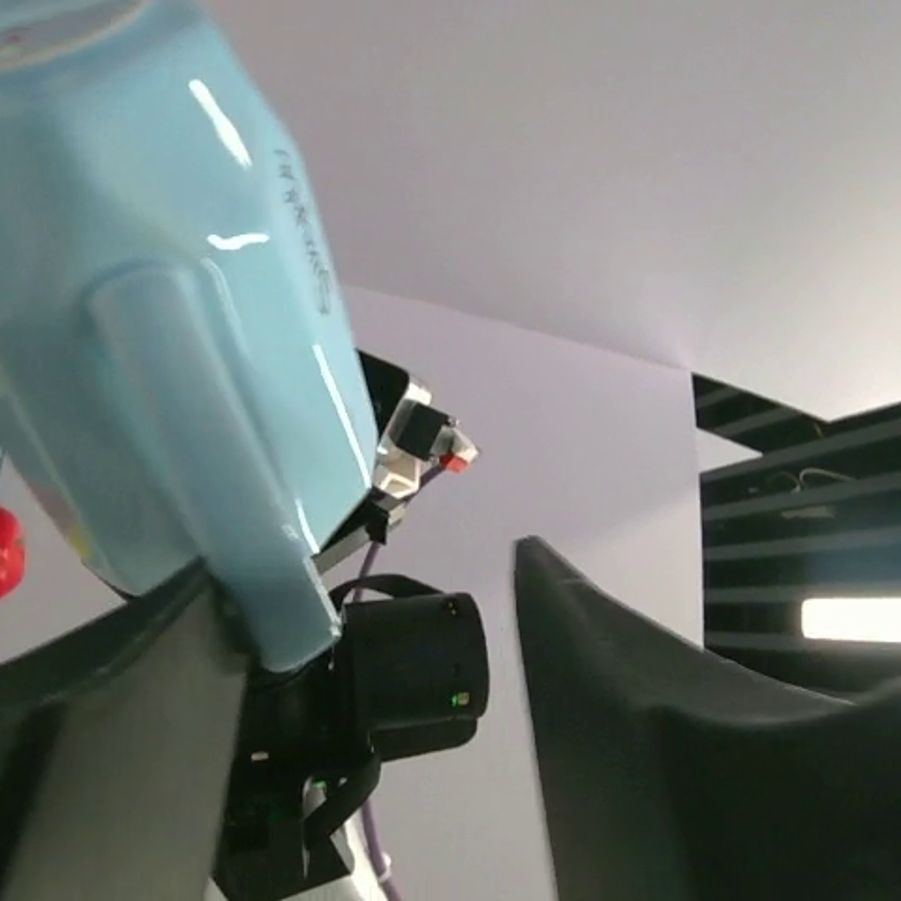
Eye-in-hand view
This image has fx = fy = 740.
Query: Moving the light blue mug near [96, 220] which way, right or left, would make it more off-centre in the picture?
Result: left
Query: If you covered the left half of this photo with your hand, would most of the handle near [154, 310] still be visible?
Result: no
